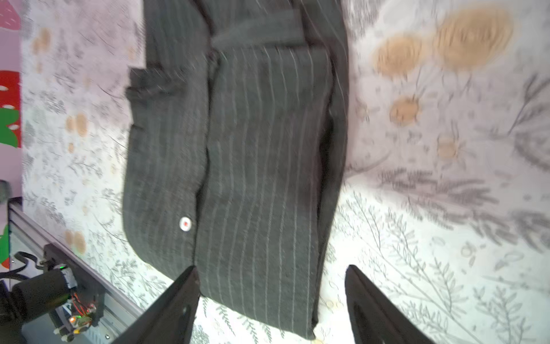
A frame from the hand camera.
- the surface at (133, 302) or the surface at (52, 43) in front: the surface at (133, 302)
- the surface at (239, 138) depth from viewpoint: 6.7 in
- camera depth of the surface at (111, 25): 11.0 in
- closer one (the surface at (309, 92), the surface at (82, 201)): the surface at (309, 92)
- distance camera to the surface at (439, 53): 5.3 in
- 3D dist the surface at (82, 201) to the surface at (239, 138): 14.3 in
